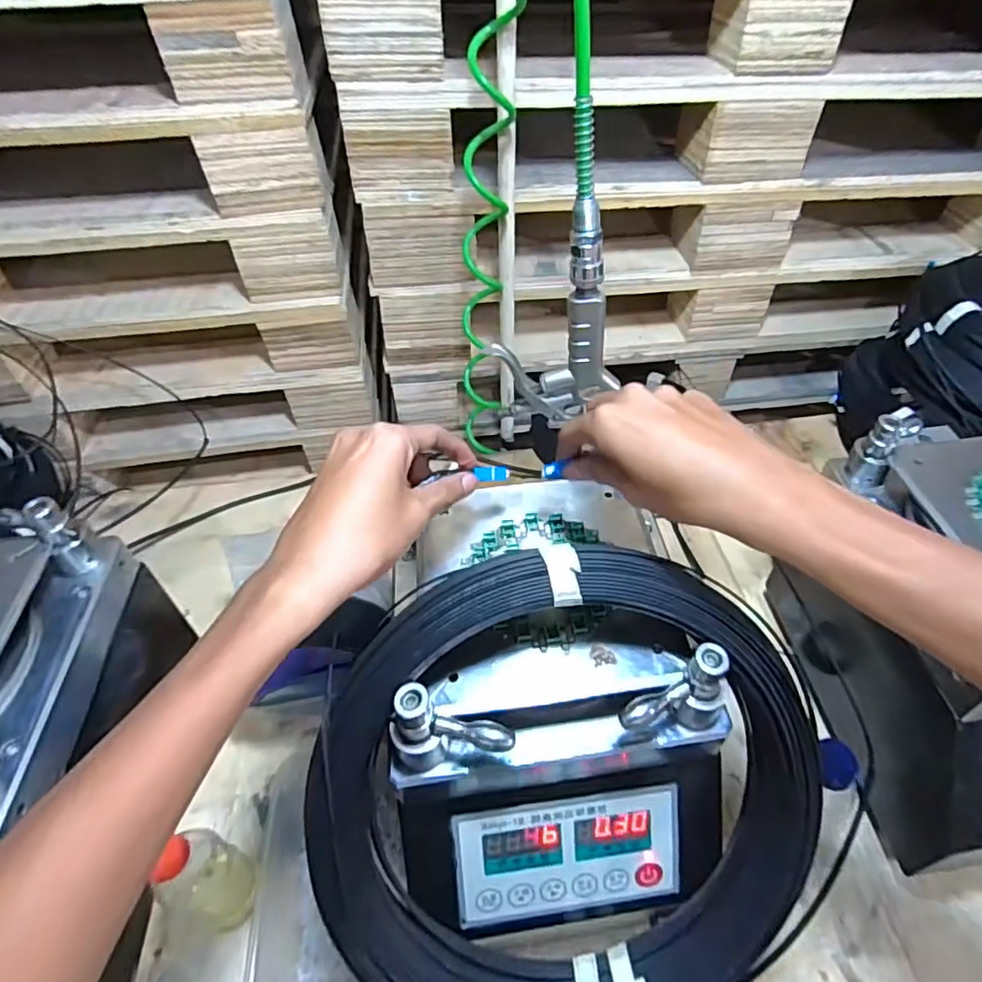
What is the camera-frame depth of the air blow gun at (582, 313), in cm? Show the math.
Edges: (578, 198), (599, 395)
Real size across the line of sight ≈ 14.2 cm
Size in the image = √((599 - 578)² + (395 - 198)²) = 198 px
Focal length ≈ 590 px
Distance from the camera = focal length × real size / size in the image = 590 × 14.2 / 198 = 42.3 cm
